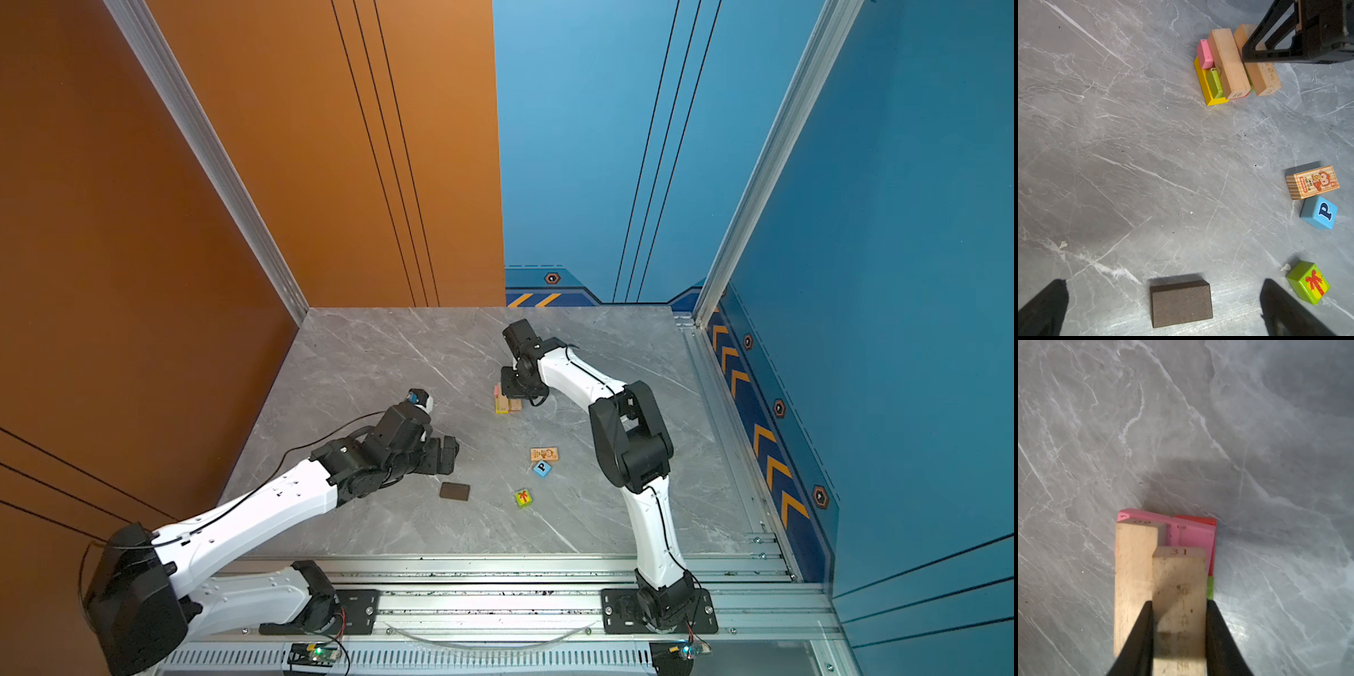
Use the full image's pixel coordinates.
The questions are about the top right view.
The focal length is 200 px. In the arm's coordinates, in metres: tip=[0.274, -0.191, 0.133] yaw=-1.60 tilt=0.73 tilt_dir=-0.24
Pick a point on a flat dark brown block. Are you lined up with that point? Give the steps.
Flat dark brown block: at (1181, 303)
Going straight down, the gripper lands at: (1141, 258)
Offset right in the picture ≈ 0.038 m
Offset up in the picture ≈ -0.039 m
Picture right, in the arm's axes = (cos(yaw), sin(yaw)) = (cos(-1.60), sin(-1.60)) = (-0.029, -1.000)
Picture up, in the arm's axes = (-sin(yaw), cos(yaw)) = (1.000, -0.029)
Move = offset right × picture right + offset up × picture up = 0.038 × (-0.029, -1.000) + (-0.039) × (1.000, -0.029) = (-0.040, -0.037) m
New position = tip + move = (0.274, -0.191) + (-0.040, -0.037) = (0.234, -0.228) m
Length of the move = √((-0.040)² + (-0.037)²) = 0.054 m
Lined up (within 0.02 m)? 0.054 ≥ 0.02, so no
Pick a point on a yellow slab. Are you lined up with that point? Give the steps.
Yellow slab: at (1204, 90)
Going straight down, the gripper lands at: (1141, 258)
Offset right in the picture ≈ 0.076 m
Offset up in the picture ≈ 0.187 m
Picture right, in the arm's axes = (cos(yaw), sin(yaw)) = (cos(-1.60), sin(-1.60)) = (-0.029, -1.000)
Picture up, in the arm's axes = (-sin(yaw), cos(yaw)) = (1.000, -0.029)
Move = offset right × picture right + offset up × picture up = 0.076 × (-0.029, -1.000) + 0.187 × (1.000, -0.029) = (0.185, -0.081) m
New position = tip + move = (0.274, -0.191) + (0.185, -0.081) = (0.459, -0.272) m
Length of the move = √(0.185² + (-0.081)²) = 0.202 m
Lined up (within 0.02 m)? 0.202 ≥ 0.02, so no
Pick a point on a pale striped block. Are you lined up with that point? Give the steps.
Pale striped block: at (1312, 182)
Going straight down, the gripper lands at: (1141, 258)
Offset right in the picture ≈ 0.207 m
Offset up in the picture ≈ 0.077 m
Picture right, in the arm's axes = (cos(yaw), sin(yaw)) = (cos(-1.60), sin(-1.60)) = (-0.029, -1.000)
Picture up, in the arm's axes = (-sin(yaw), cos(yaw)) = (1.000, -0.029)
Move = offset right × picture right + offset up × picture up = 0.207 × (-0.029, -1.000) + 0.077 × (1.000, -0.029) = (0.071, -0.209) m
New position = tip + move = (0.274, -0.191) + (0.071, -0.209) = (0.345, -0.400) m
Length of the move = √(0.071² + (-0.209)²) = 0.221 m
Lined up (within 0.02 m)? 0.221 ≥ 0.02, so no
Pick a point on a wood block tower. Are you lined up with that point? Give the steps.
Wood block tower: at (1223, 68)
Going straight down, the gripper lands at: (1141, 258)
Offset right in the picture ≈ 0.083 m
Offset up in the picture ≈ 0.187 m
Picture right, in the arm's axes = (cos(yaw), sin(yaw)) = (cos(-1.60), sin(-1.60)) = (-0.029, -1.000)
Picture up, in the arm's axes = (-sin(yaw), cos(yaw)) = (1.000, -0.029)
Move = offset right × picture right + offset up × picture up = 0.083 × (-0.029, -1.000) + 0.187 × (1.000, -0.029) = (0.185, -0.088) m
New position = tip + move = (0.274, -0.191) + (0.185, -0.088) = (0.459, -0.279) m
Length of the move = √(0.185² + (-0.088)²) = 0.205 m
Lined up (within 0.02 m)? 0.205 ≥ 0.02, so no
